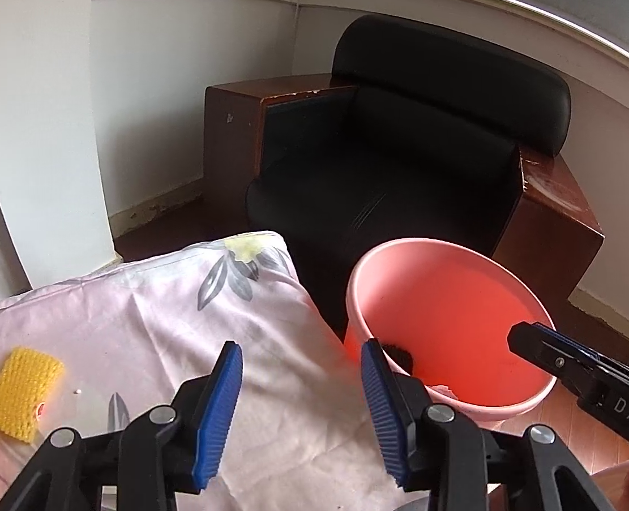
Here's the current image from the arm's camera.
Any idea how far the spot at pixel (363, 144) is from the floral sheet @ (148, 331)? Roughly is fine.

Estimated: 37 in.

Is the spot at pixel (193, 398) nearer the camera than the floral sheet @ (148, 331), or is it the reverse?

The spot at pixel (193, 398), it seems.

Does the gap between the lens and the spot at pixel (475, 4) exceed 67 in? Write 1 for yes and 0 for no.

0

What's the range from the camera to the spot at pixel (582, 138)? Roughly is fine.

35 in or so.

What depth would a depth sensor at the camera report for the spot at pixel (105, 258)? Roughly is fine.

The depth is 34 in.

